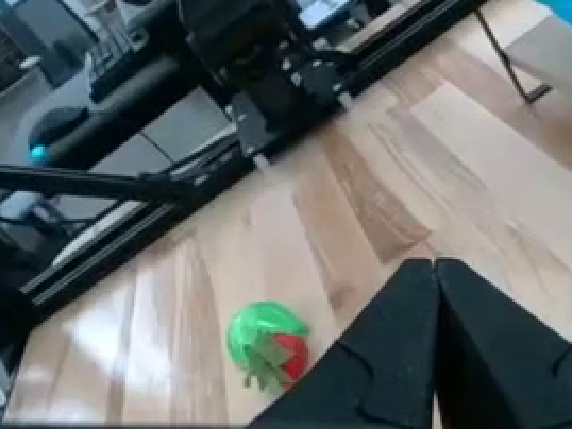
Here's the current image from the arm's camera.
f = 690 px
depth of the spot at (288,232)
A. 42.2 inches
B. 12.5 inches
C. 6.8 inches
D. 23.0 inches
D
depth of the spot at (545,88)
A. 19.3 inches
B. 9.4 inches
A
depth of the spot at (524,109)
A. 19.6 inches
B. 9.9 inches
A
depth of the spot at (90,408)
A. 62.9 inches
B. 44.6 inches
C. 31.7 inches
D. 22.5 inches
D
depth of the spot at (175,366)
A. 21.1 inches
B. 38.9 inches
A
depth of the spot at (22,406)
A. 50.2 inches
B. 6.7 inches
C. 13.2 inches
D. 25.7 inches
D
